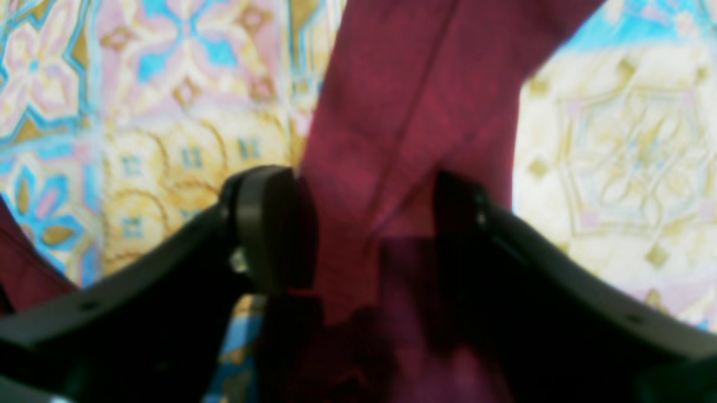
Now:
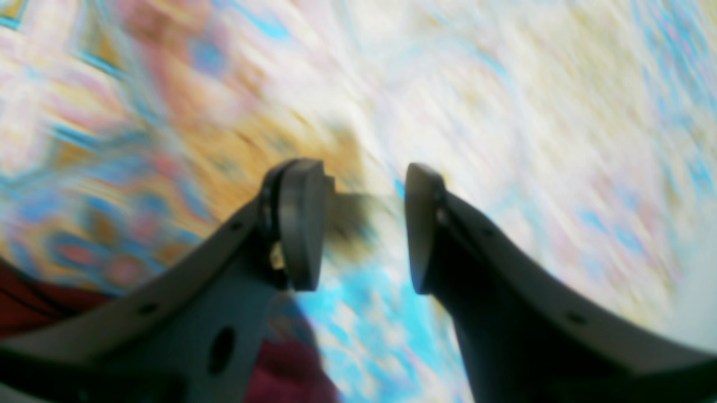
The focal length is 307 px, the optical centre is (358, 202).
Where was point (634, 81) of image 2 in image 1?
out of view
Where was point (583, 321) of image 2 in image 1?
on the gripper
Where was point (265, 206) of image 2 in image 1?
on the gripper
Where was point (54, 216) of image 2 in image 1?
out of view
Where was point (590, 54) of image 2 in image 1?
out of view
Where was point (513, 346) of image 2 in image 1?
on the gripper
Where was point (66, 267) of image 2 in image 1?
out of view
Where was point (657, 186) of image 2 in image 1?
out of view
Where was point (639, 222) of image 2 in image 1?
out of view
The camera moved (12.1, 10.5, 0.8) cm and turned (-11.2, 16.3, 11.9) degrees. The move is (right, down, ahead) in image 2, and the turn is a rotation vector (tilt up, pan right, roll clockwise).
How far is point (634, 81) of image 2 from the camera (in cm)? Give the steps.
In image 1: out of view, so can't triangulate
Depth ≈ 17.9 cm
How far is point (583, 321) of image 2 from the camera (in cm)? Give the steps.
In image 1: it moves with the camera, so can't triangulate
Depth ≈ 5.2 cm
